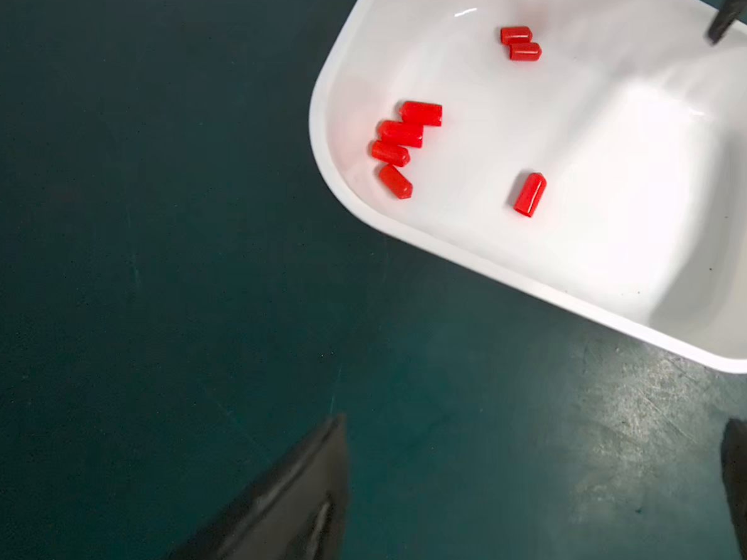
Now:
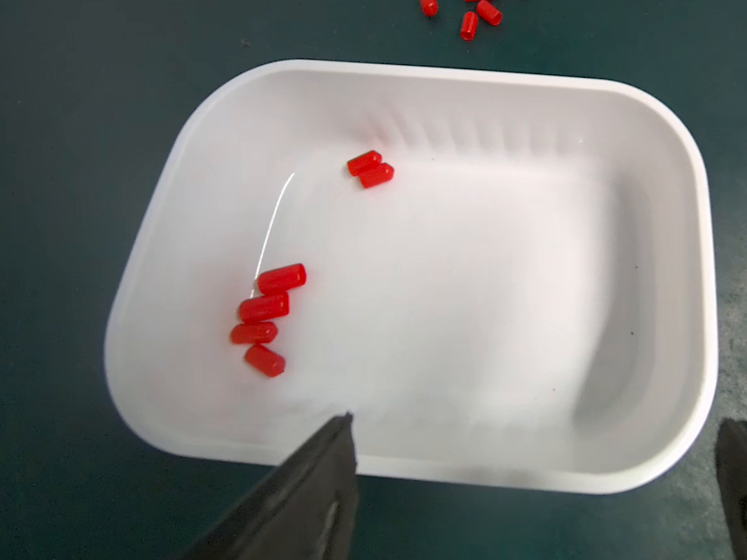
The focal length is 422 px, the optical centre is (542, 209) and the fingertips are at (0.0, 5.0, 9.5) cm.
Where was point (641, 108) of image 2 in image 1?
out of view
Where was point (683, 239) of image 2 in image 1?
out of view
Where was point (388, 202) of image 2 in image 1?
[527, 79]
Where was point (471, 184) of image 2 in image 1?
[603, 93]
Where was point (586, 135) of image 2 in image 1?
[724, 89]
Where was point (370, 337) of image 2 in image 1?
[491, 193]
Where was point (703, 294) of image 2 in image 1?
out of view
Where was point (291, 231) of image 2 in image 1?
[436, 71]
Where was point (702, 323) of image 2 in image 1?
out of view
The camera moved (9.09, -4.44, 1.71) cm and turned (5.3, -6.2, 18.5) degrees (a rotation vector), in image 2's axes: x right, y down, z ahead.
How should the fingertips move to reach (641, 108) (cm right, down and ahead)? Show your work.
In image 1: out of view, so can't triangulate
Estimated depth ≈ 20.3 cm
Right of the camera ≈ 4.8 cm
Down from the camera ≈ -4.5 cm
From the fingertips = (right, down, depth) − fingertips = (4.8, -4.5, 20.3) − (0.0, 5.0, 9.5) = (4.8, -9.5, 10.8) cm
Between the fingers? no
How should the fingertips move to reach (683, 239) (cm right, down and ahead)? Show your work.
In image 1: out of view, so can't triangulate
Estimated depth ≈ 19.5 cm
Right of the camera = (x − centre x) × depth / focal length = (683 − 542) × 19.5 / 422 = 6.5 cm
Down from the camera = (y − centre y) × depth / focal length = (239 − 209) × 19.5 / 422 = 1.4 cm
From the fingertips = (right, down, depth) − fingertips = (6.5, 1.4, 19.5) − (0.0, 5.0, 9.5) = (6.5, -3.6, 10.0) cm
Between the fingers? no
